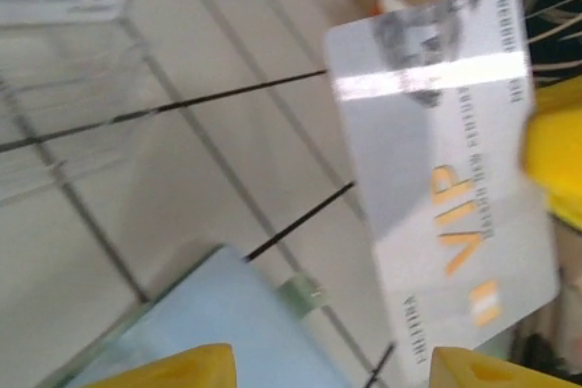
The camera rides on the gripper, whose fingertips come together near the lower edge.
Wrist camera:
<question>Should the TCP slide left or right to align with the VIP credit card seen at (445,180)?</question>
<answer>right</answer>
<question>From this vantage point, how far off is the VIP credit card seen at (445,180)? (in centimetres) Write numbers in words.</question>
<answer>twelve centimetres</answer>
